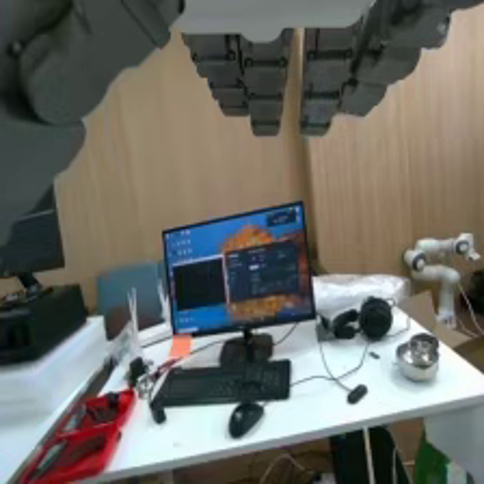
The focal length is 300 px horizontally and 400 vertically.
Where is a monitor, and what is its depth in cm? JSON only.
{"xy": [245, 273], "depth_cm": 110.9}
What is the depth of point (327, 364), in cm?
97.4
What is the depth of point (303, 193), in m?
2.783
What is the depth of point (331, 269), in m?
2.646
